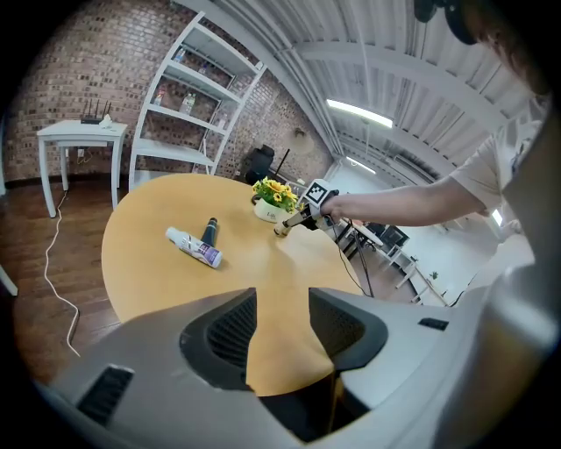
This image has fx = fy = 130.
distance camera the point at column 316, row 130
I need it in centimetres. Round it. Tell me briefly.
From the lens, the point at column 316, row 130 is about 353 centimetres away.

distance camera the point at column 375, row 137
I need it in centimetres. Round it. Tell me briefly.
From the lens, the point at column 375, row 137 is about 286 centimetres away.

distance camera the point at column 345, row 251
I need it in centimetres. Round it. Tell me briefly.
From the lens, the point at column 345, row 251 is about 283 centimetres away.

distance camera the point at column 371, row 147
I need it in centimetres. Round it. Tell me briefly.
From the lens, the point at column 371, row 147 is about 337 centimetres away.

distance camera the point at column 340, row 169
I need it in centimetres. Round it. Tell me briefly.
From the lens, the point at column 340, row 169 is about 541 centimetres away.

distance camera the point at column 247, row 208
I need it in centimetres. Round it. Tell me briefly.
From the lens, the point at column 247, row 208 is about 61 centimetres away.

